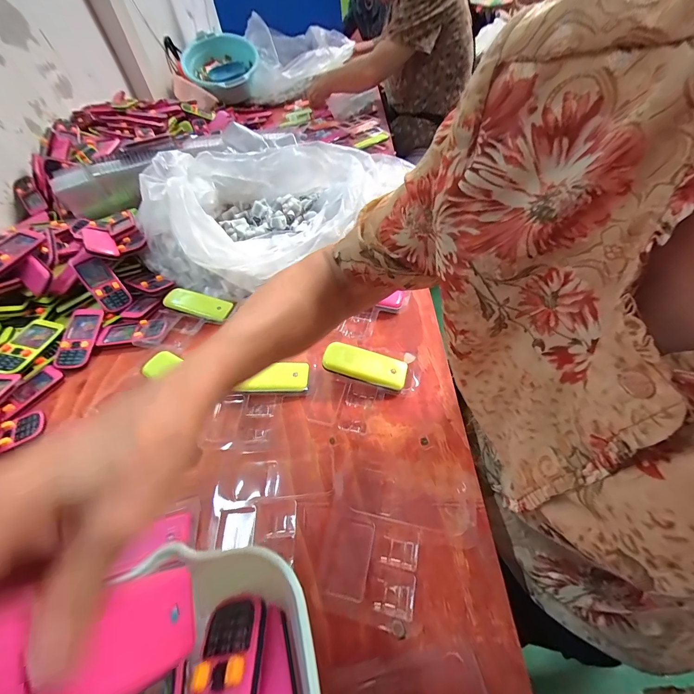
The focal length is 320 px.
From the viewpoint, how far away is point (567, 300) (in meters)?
0.20

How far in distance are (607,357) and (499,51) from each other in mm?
171

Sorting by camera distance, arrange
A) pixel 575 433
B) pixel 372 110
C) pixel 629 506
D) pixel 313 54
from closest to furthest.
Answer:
1. pixel 629 506
2. pixel 575 433
3. pixel 372 110
4. pixel 313 54

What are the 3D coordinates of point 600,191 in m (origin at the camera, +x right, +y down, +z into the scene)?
(0.127, -0.078, 0.160)

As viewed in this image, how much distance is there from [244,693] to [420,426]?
25.4cm

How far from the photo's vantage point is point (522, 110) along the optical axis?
165mm

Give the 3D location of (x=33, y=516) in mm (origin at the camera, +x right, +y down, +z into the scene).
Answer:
(-109, 59, 111)

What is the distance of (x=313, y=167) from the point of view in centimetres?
66.4

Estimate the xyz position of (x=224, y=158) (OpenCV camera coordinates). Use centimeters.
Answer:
(-24.5, -37.7, 63.7)

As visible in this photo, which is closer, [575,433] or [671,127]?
[671,127]

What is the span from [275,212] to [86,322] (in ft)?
1.25

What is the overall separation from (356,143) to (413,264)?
90.3 cm

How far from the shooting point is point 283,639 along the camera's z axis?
20.1 cm

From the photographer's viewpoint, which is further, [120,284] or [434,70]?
[434,70]

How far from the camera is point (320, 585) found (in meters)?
0.27

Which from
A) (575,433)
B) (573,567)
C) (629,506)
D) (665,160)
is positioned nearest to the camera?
(665,160)

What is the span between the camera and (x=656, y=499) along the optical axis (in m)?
0.17

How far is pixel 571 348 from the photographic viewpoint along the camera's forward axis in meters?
0.21

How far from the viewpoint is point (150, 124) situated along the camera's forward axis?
0.94 metres

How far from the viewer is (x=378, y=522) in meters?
0.30

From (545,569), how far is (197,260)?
58.6 centimetres

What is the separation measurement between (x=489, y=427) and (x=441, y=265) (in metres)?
0.16

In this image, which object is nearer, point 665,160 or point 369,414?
point 665,160
